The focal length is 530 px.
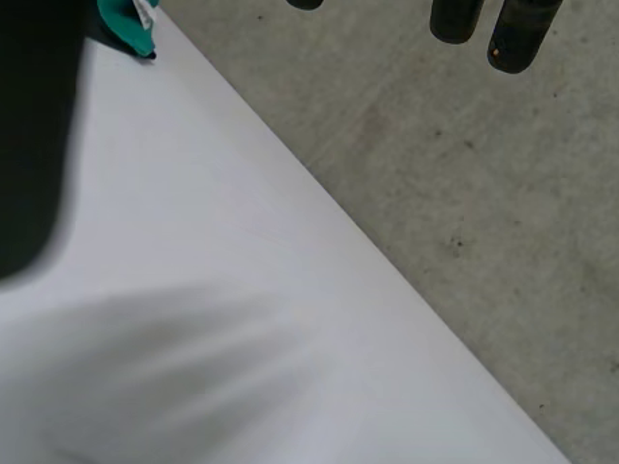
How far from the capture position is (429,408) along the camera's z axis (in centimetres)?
43.0

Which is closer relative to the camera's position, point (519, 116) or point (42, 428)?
point (42, 428)

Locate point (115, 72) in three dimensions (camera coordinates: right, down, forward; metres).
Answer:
(-0.177, -0.145, 0.467)

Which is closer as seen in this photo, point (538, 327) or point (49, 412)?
point (49, 412)

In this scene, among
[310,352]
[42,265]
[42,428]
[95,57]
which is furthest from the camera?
[95,57]

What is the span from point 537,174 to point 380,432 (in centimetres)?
38.0

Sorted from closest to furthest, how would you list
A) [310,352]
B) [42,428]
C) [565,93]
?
1. [42,428]
2. [310,352]
3. [565,93]

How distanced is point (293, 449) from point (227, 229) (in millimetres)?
174

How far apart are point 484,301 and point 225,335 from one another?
41.2 cm

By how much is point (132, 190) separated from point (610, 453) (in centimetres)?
55.4

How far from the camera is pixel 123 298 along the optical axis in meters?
0.263

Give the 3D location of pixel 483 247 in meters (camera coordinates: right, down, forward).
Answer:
(0.201, 0.017, 0.628)

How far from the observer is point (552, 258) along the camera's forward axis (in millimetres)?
598

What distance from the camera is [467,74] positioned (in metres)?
0.629

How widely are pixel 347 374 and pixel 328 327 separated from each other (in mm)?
44

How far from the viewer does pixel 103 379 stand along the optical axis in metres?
0.219

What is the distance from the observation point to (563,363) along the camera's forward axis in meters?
0.596

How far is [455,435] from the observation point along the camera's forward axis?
16.73 inches

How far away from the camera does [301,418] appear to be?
29.7 cm

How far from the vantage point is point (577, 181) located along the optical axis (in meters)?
0.584

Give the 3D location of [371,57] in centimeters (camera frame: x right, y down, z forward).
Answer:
(8.0, -22.7, 67.9)

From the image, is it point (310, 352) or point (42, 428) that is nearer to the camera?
point (42, 428)

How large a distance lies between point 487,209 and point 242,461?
468 mm
